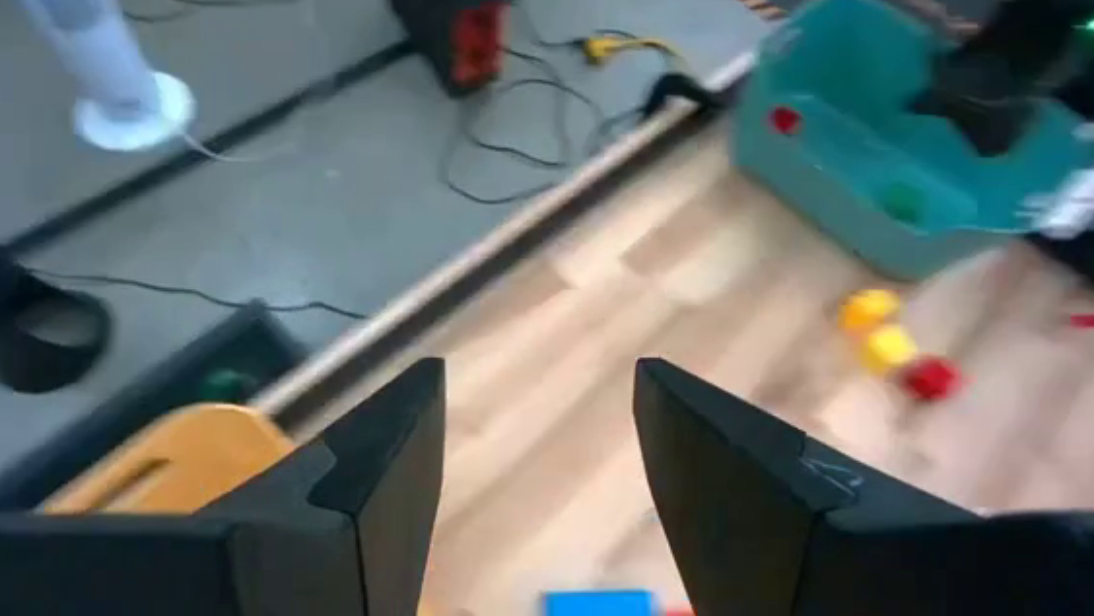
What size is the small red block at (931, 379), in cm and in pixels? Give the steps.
Physical span: about 4.0 cm
Edge pixels: (915, 396), (949, 362)
Span in the image = sqrt((949 - 915)^2 + (396 - 362)^2) = 48 px
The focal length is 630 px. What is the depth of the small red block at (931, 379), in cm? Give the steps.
Distance from the camera = focal length * physical span / span in the image = 630 * 4.0 / 48 = 52.5 cm
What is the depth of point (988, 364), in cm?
56.5
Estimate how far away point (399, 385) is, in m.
0.094
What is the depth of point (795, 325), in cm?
57.7
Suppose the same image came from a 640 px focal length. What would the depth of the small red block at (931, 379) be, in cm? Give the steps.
Distance from the camera = focal length * physical span / span in the image = 640 * 4.0 / 48 = 53.3 cm
